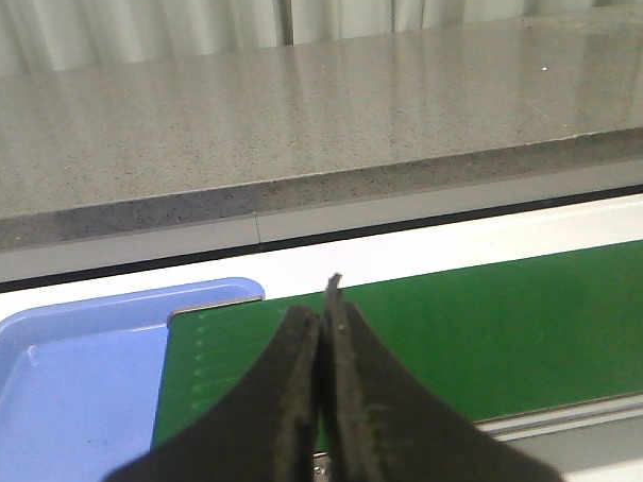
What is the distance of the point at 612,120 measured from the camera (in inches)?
23.85

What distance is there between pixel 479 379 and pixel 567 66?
0.625 meters

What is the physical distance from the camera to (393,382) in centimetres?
7.9

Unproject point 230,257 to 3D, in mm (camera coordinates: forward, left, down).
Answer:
(611, 106, 19)

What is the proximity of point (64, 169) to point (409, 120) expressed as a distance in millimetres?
425

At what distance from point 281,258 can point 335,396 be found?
20.34 inches

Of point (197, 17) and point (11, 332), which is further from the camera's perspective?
point (197, 17)

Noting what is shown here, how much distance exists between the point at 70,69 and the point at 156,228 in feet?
1.980

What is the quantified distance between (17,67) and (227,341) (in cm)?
88.7

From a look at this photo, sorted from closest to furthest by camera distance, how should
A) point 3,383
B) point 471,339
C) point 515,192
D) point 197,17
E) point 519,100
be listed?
1. point 471,339
2. point 3,383
3. point 515,192
4. point 519,100
5. point 197,17

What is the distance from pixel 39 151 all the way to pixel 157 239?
0.235 meters

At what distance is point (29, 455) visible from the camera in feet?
1.348

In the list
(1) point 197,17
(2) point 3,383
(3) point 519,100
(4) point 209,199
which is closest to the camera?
(2) point 3,383

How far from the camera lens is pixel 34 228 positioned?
552mm

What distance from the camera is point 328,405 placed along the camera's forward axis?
4.09 inches

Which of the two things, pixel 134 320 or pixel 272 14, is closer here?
pixel 134 320

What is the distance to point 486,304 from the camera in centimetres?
41.0

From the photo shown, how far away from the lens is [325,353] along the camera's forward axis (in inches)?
4.05

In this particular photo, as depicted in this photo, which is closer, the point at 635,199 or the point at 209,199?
the point at 209,199

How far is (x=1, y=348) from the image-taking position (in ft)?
1.577

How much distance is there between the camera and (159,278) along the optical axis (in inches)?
23.10

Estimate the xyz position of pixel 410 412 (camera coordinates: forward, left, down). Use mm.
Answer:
(70, -12, 23)

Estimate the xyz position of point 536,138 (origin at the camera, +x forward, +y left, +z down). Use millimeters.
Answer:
(585, -240, -115)
